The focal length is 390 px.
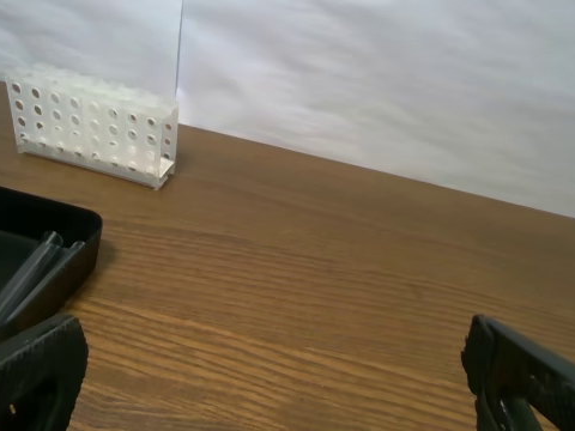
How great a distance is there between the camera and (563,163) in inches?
23.81

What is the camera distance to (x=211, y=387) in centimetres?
26.6

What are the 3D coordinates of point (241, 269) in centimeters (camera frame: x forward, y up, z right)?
(37.4, -5.2, -4.4)

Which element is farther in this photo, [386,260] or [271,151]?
[271,151]

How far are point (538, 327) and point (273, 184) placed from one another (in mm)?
337

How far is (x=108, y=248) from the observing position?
358mm

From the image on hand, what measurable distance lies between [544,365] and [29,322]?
281 millimetres

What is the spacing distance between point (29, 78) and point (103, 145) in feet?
0.345

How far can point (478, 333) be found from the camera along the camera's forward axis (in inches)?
3.67

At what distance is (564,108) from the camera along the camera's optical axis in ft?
1.841

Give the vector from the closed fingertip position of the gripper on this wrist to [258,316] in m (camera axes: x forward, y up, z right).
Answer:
(0.231, -0.054, -0.022)

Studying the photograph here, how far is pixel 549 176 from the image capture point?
618 mm

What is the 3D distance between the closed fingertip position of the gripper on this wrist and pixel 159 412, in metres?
0.190

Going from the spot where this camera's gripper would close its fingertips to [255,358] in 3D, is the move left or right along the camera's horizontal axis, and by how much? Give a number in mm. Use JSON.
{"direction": "left", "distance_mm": 21}

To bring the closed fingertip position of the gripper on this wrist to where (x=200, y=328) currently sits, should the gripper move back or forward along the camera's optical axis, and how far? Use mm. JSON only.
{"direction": "forward", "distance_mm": 207}

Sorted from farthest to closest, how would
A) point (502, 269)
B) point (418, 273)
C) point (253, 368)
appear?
point (502, 269) > point (418, 273) > point (253, 368)

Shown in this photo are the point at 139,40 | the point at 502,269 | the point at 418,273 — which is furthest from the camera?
the point at 139,40

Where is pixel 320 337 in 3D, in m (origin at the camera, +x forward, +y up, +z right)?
(0.326, -0.101, 0.027)

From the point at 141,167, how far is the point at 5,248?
0.574 ft

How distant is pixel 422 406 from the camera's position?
0.292m

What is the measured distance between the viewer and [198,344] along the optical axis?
29.4 cm

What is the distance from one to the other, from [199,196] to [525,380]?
422mm

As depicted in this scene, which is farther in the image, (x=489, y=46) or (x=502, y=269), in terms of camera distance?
(x=489, y=46)

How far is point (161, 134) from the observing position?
43.7 cm

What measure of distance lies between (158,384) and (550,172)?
63.2 cm

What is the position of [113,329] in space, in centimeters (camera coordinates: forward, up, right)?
(28.7, -8.6, -13.0)

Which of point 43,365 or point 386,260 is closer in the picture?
point 43,365
